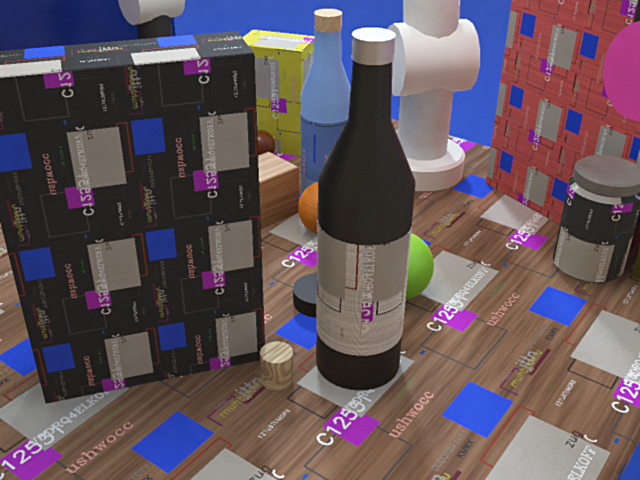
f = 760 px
closer one? the cylinder seen at 276,365 / the jar seen at 598,219
1) the cylinder
2) the jar
=> 1
The bottle seen at 364,229 — depth?
1) 0.57 metres
2) 2.16 metres
3) 1.11 metres
=> 1
The spot at 31,294 — depth?
1) 0.93 metres
2) 0.58 metres
3) 1.47 metres
4) 0.37 metres
=> 2
